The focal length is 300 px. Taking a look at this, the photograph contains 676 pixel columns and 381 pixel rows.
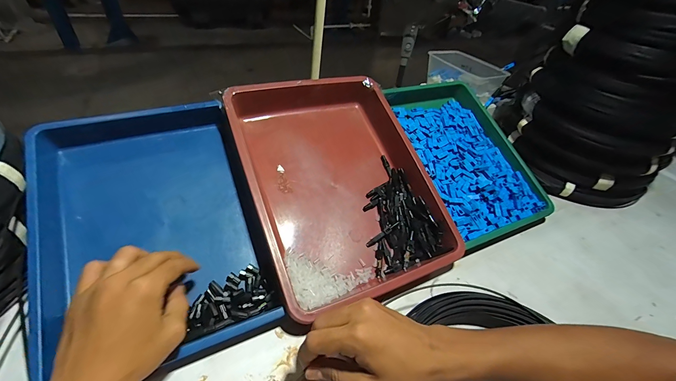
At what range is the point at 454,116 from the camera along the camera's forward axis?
1.974 feet

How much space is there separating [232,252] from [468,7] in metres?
0.785

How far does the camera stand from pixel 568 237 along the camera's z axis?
502 mm

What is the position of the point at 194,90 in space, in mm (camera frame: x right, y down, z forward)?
(-1018, -709, 2104)

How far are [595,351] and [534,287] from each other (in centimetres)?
17.7

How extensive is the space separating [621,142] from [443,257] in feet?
1.208

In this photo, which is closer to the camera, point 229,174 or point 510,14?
point 229,174

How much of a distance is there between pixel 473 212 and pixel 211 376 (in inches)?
16.68

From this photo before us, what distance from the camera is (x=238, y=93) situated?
0.443 metres

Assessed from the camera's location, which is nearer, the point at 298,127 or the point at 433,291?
the point at 433,291

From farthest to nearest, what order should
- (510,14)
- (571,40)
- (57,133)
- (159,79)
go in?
(159,79) → (510,14) → (571,40) → (57,133)

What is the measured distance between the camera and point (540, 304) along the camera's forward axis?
411mm

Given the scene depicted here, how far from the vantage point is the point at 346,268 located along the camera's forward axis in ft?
1.360

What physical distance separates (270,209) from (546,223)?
0.479 metres

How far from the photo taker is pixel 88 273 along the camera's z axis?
0.876 feet

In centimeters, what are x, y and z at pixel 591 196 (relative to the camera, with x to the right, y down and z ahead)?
(48.8, 1.2, 57.3)

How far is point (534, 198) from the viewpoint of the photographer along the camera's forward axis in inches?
20.93

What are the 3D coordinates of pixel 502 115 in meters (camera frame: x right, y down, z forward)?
(0.391, -0.177, 0.706)

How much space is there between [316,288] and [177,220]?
0.201 metres

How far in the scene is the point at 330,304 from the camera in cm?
33.9

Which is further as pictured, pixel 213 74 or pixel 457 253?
pixel 213 74

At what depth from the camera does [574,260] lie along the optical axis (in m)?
0.466

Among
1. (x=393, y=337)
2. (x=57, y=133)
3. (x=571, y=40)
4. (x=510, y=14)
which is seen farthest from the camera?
(x=510, y=14)
